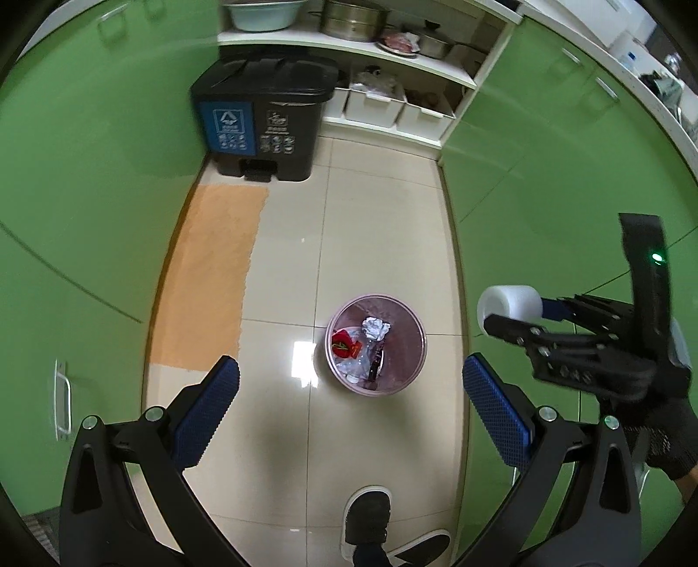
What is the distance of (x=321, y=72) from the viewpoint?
0.60 m

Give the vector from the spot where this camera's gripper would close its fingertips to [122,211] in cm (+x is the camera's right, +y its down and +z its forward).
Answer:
(-48.4, -18.7, 27.7)

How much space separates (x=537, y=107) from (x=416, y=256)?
607 millimetres

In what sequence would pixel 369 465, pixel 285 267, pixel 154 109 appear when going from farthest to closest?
pixel 285 267 > pixel 369 465 > pixel 154 109

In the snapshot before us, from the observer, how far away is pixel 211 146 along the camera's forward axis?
0.70m

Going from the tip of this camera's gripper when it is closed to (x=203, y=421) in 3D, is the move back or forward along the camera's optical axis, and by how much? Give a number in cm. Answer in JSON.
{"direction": "back", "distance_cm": 5.8}

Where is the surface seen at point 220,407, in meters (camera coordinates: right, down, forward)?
(-0.050, 0.048, 0.087)

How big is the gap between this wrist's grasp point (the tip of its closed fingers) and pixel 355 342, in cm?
54.8

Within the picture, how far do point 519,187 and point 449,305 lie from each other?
42.7 cm

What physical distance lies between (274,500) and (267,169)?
3.339ft

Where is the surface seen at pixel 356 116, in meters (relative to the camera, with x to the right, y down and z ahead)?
(0.030, -0.650, 0.904)

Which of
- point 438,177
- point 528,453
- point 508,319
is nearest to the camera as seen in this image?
point 528,453

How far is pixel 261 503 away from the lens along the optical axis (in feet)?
1.66

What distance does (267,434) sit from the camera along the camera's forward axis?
589mm

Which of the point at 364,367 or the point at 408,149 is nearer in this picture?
the point at 364,367

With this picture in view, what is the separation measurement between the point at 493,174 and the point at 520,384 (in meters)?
0.58

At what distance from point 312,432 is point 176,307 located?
509 millimetres

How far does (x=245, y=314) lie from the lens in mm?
691

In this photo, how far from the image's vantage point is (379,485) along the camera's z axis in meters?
0.58

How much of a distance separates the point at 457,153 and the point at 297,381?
3.119 ft

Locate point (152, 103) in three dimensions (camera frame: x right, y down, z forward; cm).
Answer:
(-44.8, -40.9, 37.9)

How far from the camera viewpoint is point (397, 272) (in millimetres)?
822

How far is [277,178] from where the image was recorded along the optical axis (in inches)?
34.25

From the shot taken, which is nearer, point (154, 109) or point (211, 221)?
point (154, 109)

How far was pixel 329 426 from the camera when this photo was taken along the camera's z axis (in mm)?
626

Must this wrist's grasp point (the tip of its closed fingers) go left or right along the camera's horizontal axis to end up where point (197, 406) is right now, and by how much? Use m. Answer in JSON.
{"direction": "left", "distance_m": 0.050}
